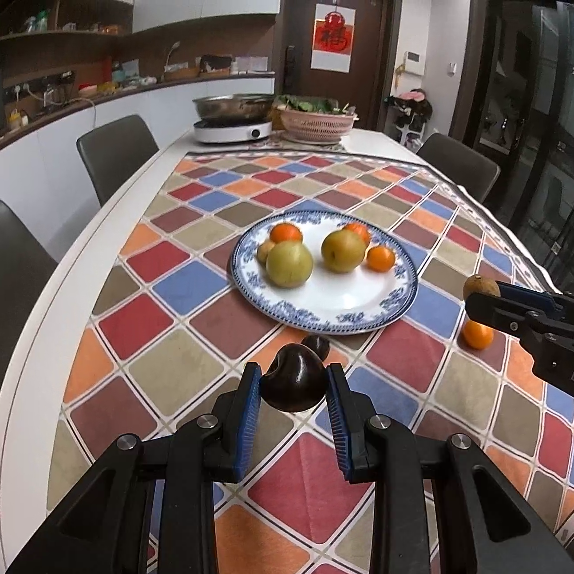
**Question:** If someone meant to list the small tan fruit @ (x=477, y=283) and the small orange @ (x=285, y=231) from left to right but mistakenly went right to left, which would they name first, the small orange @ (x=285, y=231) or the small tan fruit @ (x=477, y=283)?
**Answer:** the small tan fruit

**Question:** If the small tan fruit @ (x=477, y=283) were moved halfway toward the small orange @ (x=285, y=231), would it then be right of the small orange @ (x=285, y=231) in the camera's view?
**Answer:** yes

